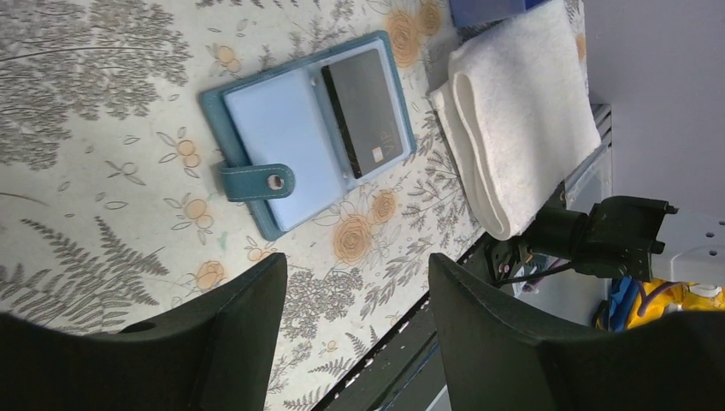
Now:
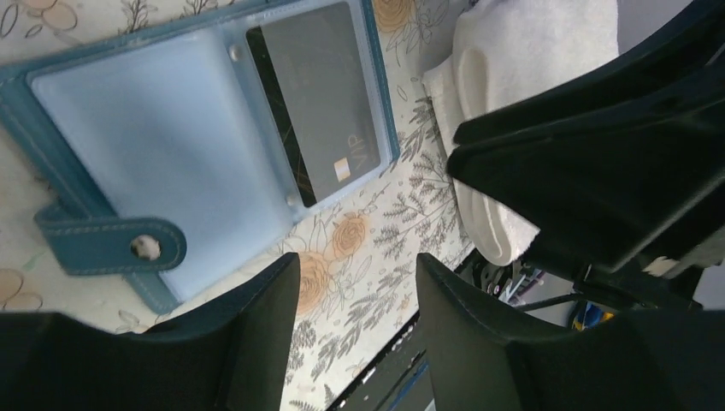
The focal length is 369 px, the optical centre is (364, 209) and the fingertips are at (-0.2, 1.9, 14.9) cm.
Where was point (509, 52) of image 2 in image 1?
[488, 75]
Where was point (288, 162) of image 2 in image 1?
[344, 147]
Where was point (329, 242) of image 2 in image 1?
[370, 210]
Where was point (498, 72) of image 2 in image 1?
[481, 88]
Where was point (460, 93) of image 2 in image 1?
[456, 105]
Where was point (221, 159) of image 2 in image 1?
[307, 143]
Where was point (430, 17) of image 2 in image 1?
[431, 56]
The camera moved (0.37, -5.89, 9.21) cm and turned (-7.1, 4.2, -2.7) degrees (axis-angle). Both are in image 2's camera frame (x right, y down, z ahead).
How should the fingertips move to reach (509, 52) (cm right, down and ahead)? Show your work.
Same point in image 1: (488, 75)
Lens distortion: small
Corrected for the turn = (488, 75) rotated by (7.1, -4.2, 2.7) degrees = (472, 30)
Shift in x = 472 − 509 = -37 px
Pixels from centre = 472 − 364 = 108 px
Depth = (focal length × move right − pixels from centre × move ahead) ÷ shift = (369 × 0.37 − 108 × 9.21) ÷ (-37) = (136.53 − 994.68) ÷ (-37) = -858.15 ÷ (-37) = 23.2 cm
Right of the camera = (x − centre x) × depth ÷ focal length = (509 − 364) × 23.2 ÷ 369 = 9.1 cm
Down from the camera = (y − centre y) × depth ÷ focal length = (52 − 209) × 23.2 ÷ 369 = -9.9 cm
Offset = (right, down, depth) − fingertips = (9.1, -9.9, 23.2) − (-0.2, 1.9, 14.9) = (9.3, -11.8, 8.3) cm
Between the fingers? no
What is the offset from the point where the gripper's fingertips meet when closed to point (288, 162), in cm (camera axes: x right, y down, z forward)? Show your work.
Same point in image 1: (344, 147)
Lens distortion: small
Corrected for the turn = (344, 147) rotated by (7.1, -4.2, 2.7) degrees = (320, 97)
Shift in y = 97 − 162 = -65 px
Pixels from centre = 97 − 209 = -112 px
Depth = (focal length × move down − pixels from centre × move ahead) ÷ shift = (369 × (-5.89) − (-112) × 9.21) ÷ (-65) = (-2173.41 − (-1031.52)) ÷ (-65) = -1141.89 ÷ (-65) = 17.6 cm
Right of the camera = (x − centre x) × depth ÷ focal length = (288 − 364) × 17.6 ÷ 369 = -3.6 cm
Down from the camera = (y − centre y) × depth ÷ focal length = (162 − 209) × 17.6 ÷ 369 = -2.2 cm
Offset = (right, down, depth) − fingertips = (-3.6, -2.2, 17.6) − (-0.2, 1.9, 14.9) = (-3.4, -4.1, 2.7) cm
Between the fingers? no
